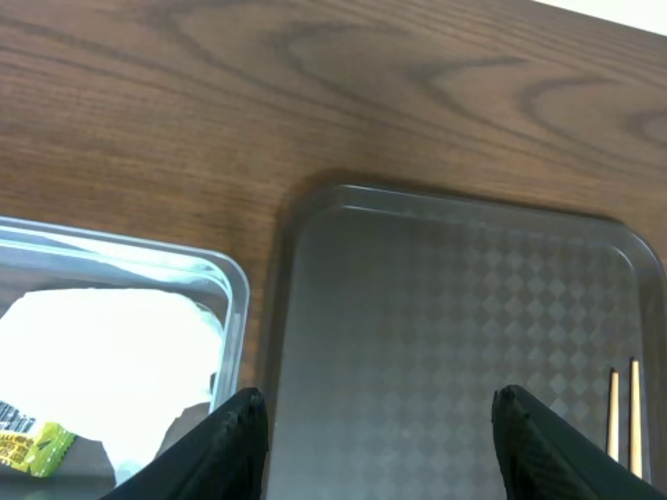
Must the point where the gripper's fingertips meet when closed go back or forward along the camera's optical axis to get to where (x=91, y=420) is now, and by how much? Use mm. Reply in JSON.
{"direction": "forward", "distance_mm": 151}

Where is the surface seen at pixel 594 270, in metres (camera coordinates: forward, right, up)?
(0.331, 0.203, -0.016)

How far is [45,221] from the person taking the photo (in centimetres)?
29.6

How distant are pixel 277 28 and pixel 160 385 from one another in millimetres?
263

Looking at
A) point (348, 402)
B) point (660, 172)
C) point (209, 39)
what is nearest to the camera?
point (348, 402)

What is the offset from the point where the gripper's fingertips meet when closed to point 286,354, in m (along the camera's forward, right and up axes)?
(0.198, -0.038, -0.033)

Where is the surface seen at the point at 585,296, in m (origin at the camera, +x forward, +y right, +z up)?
(0.325, 0.193, -0.036)

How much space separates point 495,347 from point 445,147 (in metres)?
0.154

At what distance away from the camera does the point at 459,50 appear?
0.364m

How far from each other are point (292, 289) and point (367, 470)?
0.124 metres

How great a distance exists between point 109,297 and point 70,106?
0.134 metres

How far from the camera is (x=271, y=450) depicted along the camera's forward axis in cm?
27.9

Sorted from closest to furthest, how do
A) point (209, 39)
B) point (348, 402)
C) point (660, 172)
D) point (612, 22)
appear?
point (348, 402), point (209, 39), point (660, 172), point (612, 22)

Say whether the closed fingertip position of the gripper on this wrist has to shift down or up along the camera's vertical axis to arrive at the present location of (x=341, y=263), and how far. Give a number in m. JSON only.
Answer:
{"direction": "up", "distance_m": 0.025}

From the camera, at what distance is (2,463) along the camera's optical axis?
26.2 cm

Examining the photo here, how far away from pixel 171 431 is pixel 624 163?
1.301ft

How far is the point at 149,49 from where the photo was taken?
0.331 meters

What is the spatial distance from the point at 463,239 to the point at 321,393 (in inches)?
5.78

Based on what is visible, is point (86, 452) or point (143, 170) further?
point (143, 170)

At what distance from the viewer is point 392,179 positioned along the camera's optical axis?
1.084 feet

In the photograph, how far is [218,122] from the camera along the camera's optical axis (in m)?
0.324

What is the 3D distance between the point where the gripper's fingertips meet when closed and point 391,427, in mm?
212

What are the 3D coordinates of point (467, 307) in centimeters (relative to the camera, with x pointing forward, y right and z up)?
(31.3, 9.6, -4.1)

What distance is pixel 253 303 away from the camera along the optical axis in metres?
0.297

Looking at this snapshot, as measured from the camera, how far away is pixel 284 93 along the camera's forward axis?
1.100 feet

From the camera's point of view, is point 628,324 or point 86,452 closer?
point 86,452

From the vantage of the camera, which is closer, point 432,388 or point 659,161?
point 432,388
